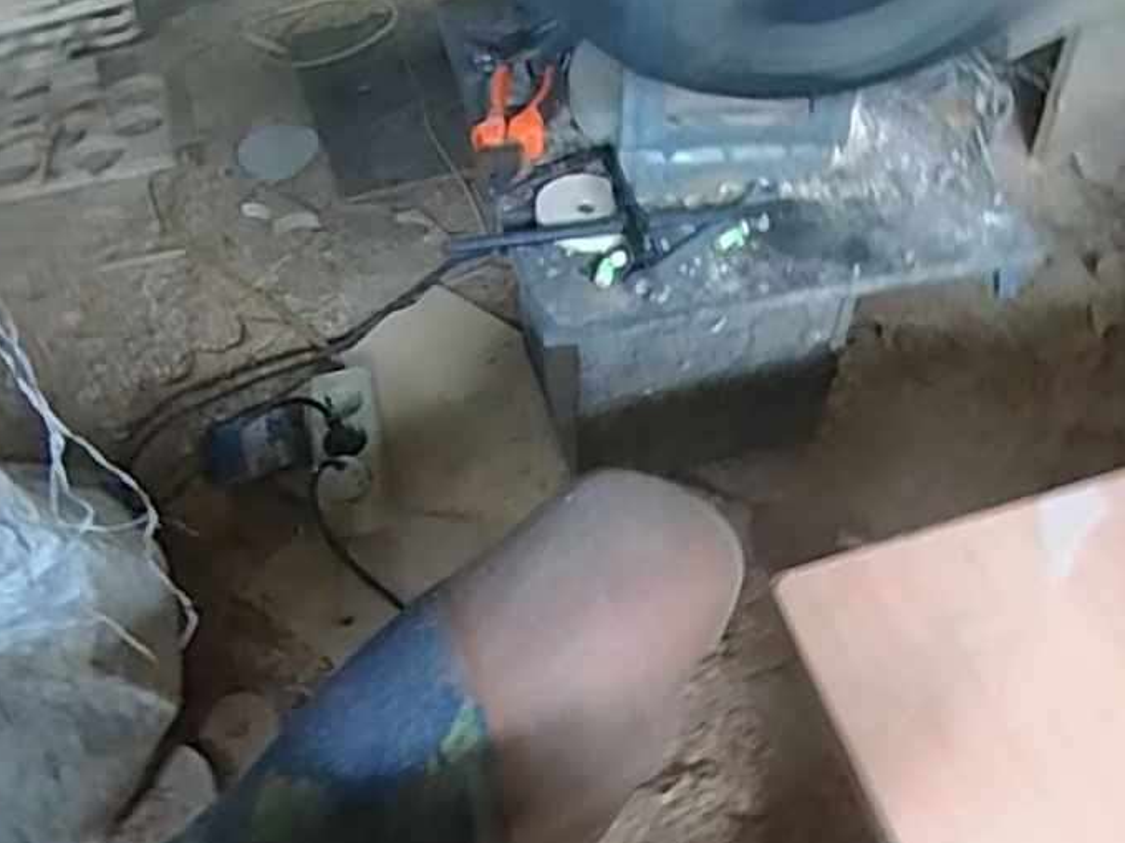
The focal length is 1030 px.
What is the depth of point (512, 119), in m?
0.69
